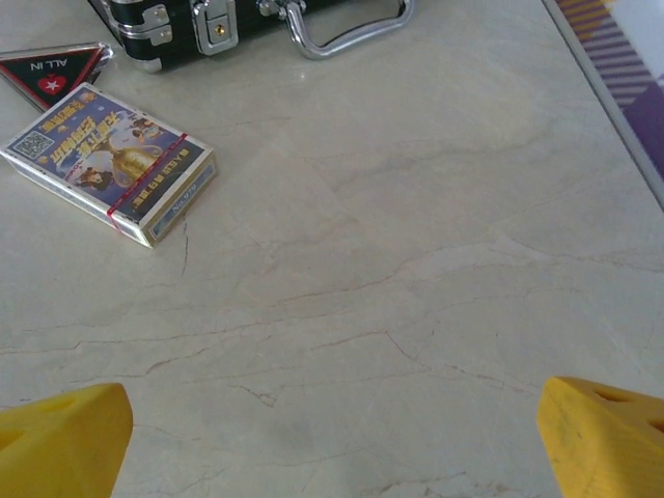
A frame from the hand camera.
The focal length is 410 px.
In the gripper's forward direction, the gap from the tips to the red-and-black triangle at (45,75) measures 7.6 inches.
The remaining forward travel before the fingers are even with the chrome handle at (296,20) is 9.2 inches.
Viewed through the wrist-mounted camera, the red-and-black triangle at (45,75) is displaced vertically from the gripper's boresight by 2.4 inches up.
The gripper, to aim squarely at the chrome handle at (296,20), must move in the image up.
